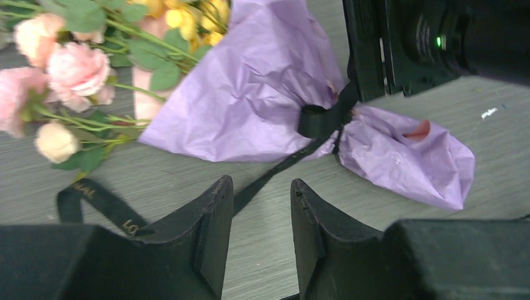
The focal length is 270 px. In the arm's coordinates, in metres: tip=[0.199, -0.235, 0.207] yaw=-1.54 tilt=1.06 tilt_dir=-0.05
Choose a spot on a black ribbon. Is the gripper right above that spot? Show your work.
Black ribbon: at (322, 121)
Spot straight below the gripper: (241, 194)
Offset right in the picture ~ 0.068 m
Offset up in the picture ~ 0.063 m
Picture right, in the arm's axes = (cos(yaw), sin(yaw)) = (cos(-1.54), sin(-1.54)) = (0.031, -1.000)
Picture up, in the arm's axes = (-sin(yaw), cos(yaw)) = (1.000, 0.031)
Move = offset right * picture right + offset up * picture up = 0.068 * (0.031, -1.000) + 0.063 * (1.000, 0.031) = (0.065, -0.066) m
Target = tip + move = (0.199, -0.235) + (0.065, -0.066) = (0.264, -0.301) m
Length of the move = sqrt(0.065**2 + (-0.066)**2) = 0.093 m
Lined up (within 0.02 m)? 0.093 >= 0.02, so no
